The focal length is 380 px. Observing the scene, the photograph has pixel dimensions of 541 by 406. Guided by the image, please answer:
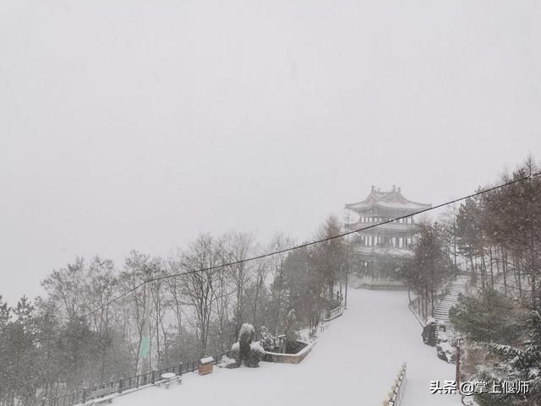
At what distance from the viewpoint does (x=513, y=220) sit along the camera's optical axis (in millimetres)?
12641

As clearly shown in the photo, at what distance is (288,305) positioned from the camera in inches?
1080

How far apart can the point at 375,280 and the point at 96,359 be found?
2810cm

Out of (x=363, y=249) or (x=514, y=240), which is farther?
(x=363, y=249)

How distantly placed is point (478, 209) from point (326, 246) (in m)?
11.9

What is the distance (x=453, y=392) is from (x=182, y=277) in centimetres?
1846

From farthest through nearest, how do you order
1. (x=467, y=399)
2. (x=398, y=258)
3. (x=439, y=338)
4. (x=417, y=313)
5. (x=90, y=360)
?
1. (x=398, y=258)
2. (x=417, y=313)
3. (x=90, y=360)
4. (x=439, y=338)
5. (x=467, y=399)

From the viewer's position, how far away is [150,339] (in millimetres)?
24562

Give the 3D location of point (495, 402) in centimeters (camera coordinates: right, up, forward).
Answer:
(450, -398, 759)

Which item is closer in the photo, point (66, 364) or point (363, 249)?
point (66, 364)

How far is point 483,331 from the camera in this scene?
35.4ft

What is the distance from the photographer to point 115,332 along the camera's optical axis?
98.2ft

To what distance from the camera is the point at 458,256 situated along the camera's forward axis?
37.5m

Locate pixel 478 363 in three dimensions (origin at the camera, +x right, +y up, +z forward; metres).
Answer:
(5.80, -4.47, 10.59)

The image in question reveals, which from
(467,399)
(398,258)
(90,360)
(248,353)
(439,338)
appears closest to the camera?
(467,399)

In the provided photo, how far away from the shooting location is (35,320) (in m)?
21.1

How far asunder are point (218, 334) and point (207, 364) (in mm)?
14570

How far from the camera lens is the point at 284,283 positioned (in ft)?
97.8

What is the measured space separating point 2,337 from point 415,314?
25123 mm

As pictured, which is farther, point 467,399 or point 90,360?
point 90,360

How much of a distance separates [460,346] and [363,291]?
25.8m

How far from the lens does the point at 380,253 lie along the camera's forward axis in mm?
43031

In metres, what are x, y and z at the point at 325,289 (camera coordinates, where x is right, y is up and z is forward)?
(4.24, -6.70, 29.55)
